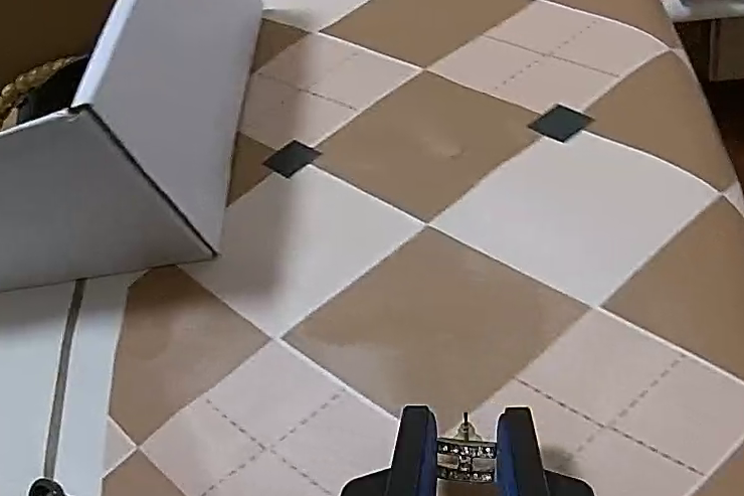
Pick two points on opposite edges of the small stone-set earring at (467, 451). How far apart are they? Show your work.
Actual span: about 1.6 cm
Edges: (467, 412), (467, 482)
Span in the image = 482 - 412 = 70 px
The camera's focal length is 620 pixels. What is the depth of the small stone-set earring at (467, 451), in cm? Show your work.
Depth = focal length * actual span / span in the image = 620 * 1.6 / 70 = 14.2 cm
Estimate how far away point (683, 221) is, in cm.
15.9
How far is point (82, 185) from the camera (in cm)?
13.6
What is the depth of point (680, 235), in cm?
15.8
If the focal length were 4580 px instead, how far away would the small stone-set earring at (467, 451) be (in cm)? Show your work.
Depth = focal length * actual span / span in the image = 4580 * 1.6 / 70 = 104.7 cm
